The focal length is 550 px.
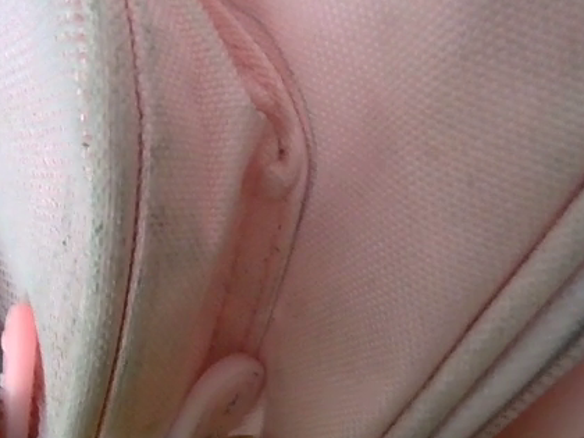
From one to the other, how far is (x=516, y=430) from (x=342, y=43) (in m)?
0.06

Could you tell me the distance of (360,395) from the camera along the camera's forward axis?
76 mm

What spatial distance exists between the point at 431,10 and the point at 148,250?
0.155 feet

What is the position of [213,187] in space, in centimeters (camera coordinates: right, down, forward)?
(-1.1, -0.4, 7.7)

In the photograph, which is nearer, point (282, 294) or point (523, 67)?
point (523, 67)

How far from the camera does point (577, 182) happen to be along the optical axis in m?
0.06

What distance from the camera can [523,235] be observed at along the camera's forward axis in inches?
2.51

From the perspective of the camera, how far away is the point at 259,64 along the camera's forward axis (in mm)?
79

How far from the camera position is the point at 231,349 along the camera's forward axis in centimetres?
8.9

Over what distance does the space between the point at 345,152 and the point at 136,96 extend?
1.10 inches

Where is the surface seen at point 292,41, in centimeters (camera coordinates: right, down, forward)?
(0.0, -2.5, 7.9)

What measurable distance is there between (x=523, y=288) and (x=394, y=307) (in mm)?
18

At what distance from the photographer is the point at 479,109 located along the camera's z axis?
0.07 m

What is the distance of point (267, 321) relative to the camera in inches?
3.47

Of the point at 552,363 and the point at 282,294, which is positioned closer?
the point at 552,363

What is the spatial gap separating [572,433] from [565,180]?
38mm

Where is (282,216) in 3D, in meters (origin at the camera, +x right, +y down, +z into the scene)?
(-0.001, 0.000, 0.083)

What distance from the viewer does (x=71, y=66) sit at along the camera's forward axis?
74 mm

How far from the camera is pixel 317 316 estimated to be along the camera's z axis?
0.272 feet

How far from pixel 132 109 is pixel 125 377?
38 millimetres
